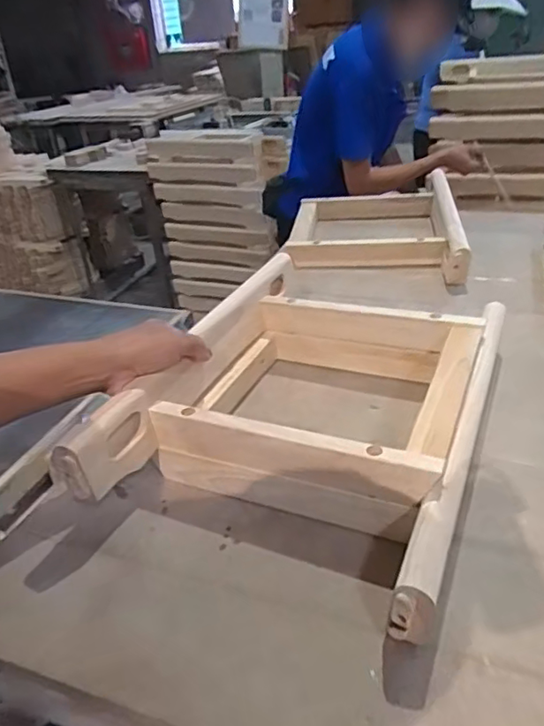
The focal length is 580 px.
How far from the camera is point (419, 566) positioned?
0.420 meters

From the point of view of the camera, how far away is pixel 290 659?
0.439 m

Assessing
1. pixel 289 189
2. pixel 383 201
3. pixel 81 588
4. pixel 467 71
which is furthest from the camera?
pixel 467 71

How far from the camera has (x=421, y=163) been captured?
1516 millimetres

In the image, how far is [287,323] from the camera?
793mm

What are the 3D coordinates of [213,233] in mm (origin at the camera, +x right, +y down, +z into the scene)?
(-252, -555, 2472)

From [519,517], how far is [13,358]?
1.599 ft

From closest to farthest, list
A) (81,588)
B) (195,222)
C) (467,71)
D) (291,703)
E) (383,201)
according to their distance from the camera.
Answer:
(291,703)
(81,588)
(383,201)
(467,71)
(195,222)

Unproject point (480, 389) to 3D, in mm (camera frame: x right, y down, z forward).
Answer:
(220, 28, 606)

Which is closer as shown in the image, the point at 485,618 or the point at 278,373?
the point at 485,618

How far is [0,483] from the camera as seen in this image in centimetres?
103.6

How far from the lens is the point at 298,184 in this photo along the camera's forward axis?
1683mm

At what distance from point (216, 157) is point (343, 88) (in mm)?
858

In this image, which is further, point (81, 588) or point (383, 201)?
point (383, 201)

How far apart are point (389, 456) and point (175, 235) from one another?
7.253 ft

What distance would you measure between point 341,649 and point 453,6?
1.508 m

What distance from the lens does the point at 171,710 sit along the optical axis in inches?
16.27

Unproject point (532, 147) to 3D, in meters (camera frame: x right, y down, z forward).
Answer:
(0.791, -0.654, 1.753)

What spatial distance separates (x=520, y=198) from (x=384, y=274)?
1.105 metres

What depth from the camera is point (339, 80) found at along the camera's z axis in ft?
4.864

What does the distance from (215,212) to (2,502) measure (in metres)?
1.655

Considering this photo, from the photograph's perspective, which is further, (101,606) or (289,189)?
(289,189)

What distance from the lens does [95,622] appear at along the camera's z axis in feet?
1.564
